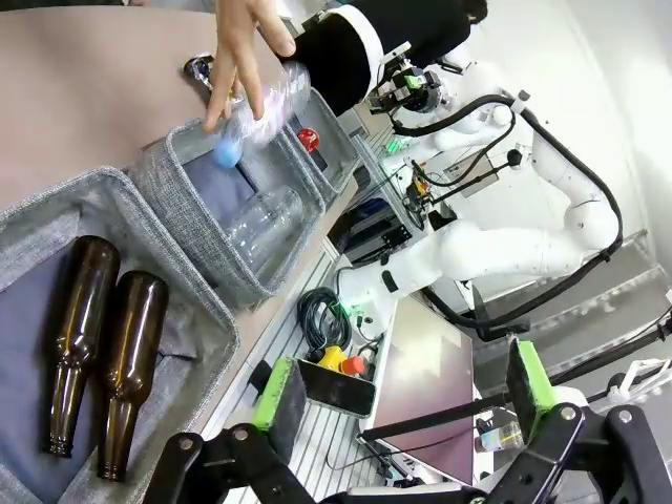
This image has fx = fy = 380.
### How do the point at (109, 227) and the point at (513, 242) compare, which is closer to the camera?
the point at (109, 227)

### Seen from the camera, which is farther off, the point at (571, 446) or the point at (54, 420)?
the point at (54, 420)

### How far would I have to move to get from the point at (513, 242) to the point at (47, 280) in a straight line (cm)?
80.9 centimetres

### what is distance of the point at (47, 280) to the camera
Measure in cm.
27.8 centimetres

### The point at (224, 357) closer than 20 centimetres to the lens? (yes/no)
no

